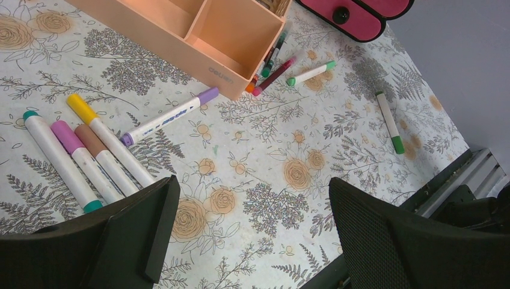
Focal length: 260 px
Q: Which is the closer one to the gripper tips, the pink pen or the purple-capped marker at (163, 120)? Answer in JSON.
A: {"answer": "purple-capped marker"}
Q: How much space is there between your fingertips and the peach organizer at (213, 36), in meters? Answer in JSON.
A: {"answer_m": 0.245}
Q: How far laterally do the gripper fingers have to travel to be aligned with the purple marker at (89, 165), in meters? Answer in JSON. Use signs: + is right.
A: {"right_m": -0.138}
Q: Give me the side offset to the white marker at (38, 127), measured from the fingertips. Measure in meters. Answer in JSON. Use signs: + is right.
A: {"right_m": -0.176}
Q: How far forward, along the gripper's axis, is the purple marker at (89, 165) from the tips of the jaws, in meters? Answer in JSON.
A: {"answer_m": 0.044}
